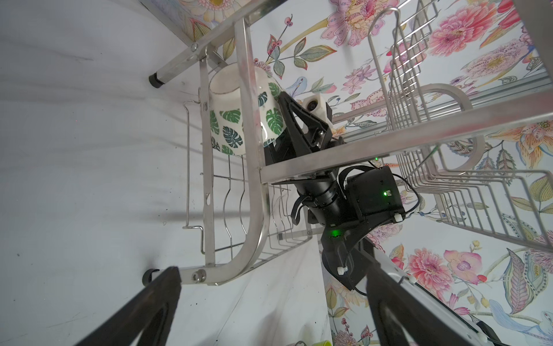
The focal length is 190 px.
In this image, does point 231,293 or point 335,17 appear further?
point 335,17

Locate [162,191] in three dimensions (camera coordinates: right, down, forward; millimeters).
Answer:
(-138, 26, 239)

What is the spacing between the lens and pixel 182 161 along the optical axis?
0.28 m

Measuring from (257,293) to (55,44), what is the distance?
409mm

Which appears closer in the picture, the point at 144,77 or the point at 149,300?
the point at 149,300

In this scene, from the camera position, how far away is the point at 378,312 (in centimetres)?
8.6

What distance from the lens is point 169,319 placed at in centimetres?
8.6

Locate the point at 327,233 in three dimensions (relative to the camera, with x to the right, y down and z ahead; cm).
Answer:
(7.9, 9.0, 28.8)

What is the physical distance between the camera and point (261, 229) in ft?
0.48

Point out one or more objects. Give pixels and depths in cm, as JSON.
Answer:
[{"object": "leaf-print bowl", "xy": [227, 120], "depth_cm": 20.8}]

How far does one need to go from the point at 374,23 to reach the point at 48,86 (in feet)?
1.68

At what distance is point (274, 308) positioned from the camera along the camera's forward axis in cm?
39.5

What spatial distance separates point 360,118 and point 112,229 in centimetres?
76.1

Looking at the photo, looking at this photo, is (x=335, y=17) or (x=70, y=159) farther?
(x=335, y=17)

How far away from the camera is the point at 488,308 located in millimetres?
551

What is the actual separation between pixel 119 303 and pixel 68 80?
20.1 centimetres

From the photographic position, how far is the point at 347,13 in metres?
0.38

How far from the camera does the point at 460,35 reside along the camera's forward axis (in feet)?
1.45
